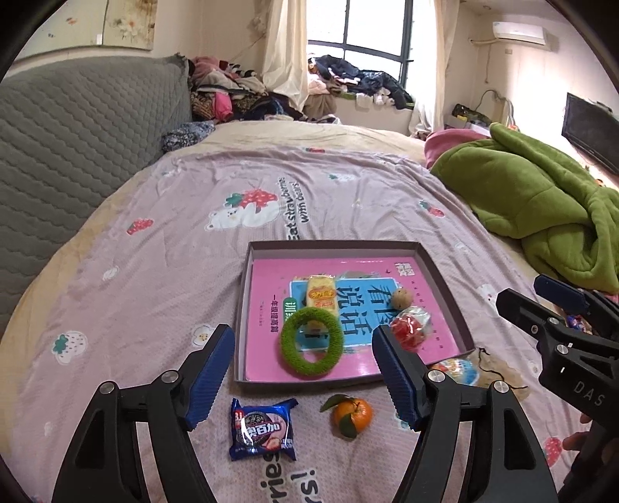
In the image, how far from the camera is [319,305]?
0.294 metres

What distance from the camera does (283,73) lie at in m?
1.683

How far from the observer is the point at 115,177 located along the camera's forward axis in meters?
0.615

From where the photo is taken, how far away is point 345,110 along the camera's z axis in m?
2.229

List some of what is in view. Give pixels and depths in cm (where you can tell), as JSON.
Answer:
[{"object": "tray", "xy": [445, 298], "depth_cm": 32.1}, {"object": "pink book", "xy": [267, 294], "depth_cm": 33.3}, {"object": "green ring", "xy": [312, 345]}, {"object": "yellow cake packet", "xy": [320, 293], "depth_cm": 30.8}, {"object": "tangerine", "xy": [355, 417], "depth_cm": 19.3}, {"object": "bedspread", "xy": [174, 240], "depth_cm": 39.9}]

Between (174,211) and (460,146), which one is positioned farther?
(460,146)

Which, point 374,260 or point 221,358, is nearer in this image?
point 221,358

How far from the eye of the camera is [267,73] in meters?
1.682

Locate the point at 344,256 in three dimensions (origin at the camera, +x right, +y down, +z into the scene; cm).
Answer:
(6.5, -1.5, 39.5)

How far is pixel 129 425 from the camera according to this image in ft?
0.180

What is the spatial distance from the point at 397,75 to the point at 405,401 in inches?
148.24

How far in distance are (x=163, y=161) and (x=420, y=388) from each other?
3.149ft

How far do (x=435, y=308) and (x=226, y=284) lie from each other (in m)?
0.318

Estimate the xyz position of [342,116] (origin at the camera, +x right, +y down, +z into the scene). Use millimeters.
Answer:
(411, -1659, 2274)

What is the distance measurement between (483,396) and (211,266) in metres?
0.373

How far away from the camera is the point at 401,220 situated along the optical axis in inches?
19.54

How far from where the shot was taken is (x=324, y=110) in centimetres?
217.0
